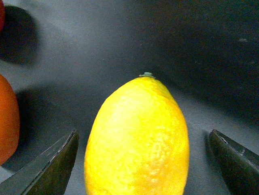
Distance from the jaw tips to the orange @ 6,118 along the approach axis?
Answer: 1.2 cm.
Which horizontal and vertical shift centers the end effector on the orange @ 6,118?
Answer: Left by 9.2 cm; up by 0.4 cm.
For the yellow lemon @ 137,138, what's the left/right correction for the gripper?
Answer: Left by 0.4 cm.
